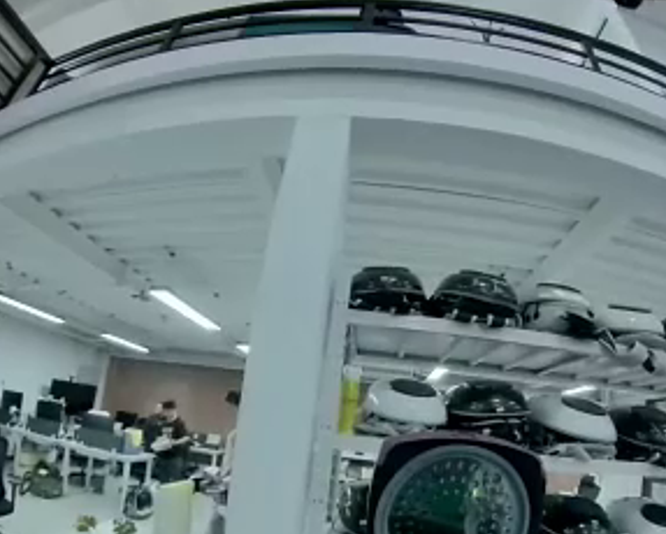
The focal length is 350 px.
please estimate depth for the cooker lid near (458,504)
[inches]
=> It's roughly 15.5 inches from the lens.
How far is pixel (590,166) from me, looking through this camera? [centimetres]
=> About 138.8 centimetres from the camera.
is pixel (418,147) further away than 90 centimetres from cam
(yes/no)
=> yes
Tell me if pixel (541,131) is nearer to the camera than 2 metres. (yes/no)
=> yes
